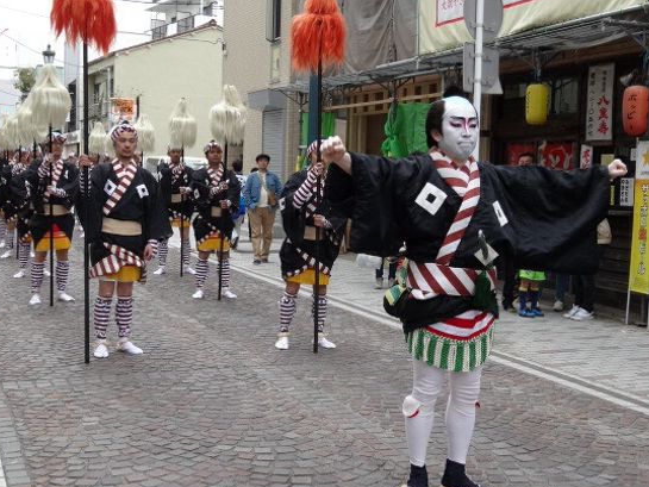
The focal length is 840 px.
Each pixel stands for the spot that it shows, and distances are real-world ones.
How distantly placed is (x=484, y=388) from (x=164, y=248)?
8.27m

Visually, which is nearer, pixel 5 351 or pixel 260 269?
pixel 5 351

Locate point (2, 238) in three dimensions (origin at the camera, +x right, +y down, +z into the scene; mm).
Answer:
(-7011, -104, 18237)

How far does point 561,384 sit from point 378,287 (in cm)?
584

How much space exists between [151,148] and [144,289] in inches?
241

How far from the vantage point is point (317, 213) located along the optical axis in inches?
320

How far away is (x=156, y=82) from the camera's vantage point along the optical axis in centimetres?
3735

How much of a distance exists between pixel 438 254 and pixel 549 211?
0.75m

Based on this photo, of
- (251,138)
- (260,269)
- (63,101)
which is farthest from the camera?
(251,138)

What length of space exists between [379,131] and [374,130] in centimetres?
20

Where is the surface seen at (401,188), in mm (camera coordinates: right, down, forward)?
(398, -282, 4308)

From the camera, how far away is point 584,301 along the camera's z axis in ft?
35.4

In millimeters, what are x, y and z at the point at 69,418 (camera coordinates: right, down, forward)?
(-1762, 1210, 5804)

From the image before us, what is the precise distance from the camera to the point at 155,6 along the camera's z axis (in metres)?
57.5

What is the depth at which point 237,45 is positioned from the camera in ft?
79.1

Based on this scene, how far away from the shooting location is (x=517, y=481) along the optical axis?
4.82 meters

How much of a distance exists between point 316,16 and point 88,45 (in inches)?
89.9

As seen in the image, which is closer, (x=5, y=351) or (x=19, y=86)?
(x=5, y=351)

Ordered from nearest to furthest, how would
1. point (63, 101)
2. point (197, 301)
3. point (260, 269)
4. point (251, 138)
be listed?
1. point (63, 101)
2. point (197, 301)
3. point (260, 269)
4. point (251, 138)

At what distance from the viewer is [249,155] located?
23470mm

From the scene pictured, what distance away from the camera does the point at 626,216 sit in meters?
11.0

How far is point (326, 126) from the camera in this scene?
18.7 m

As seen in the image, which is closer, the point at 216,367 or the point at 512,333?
the point at 216,367
